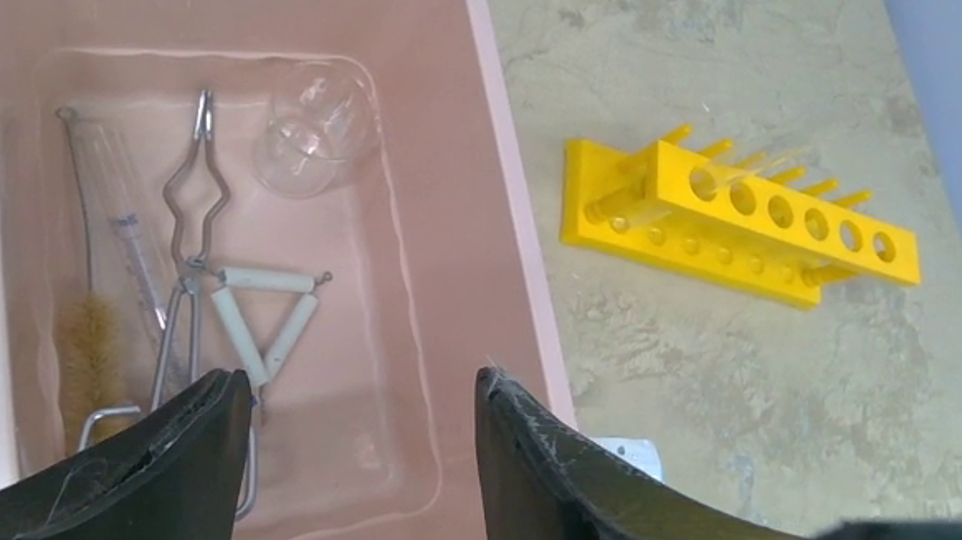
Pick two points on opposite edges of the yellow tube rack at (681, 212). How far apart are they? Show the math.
True size: about 24.9 cm
Opposite edges: (567, 168), (918, 264)
Apparent size = sqrt((918 - 567)^2 + (264 - 168)^2) = 364 px
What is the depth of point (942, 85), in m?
0.683
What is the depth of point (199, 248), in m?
0.390
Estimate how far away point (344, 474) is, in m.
0.388
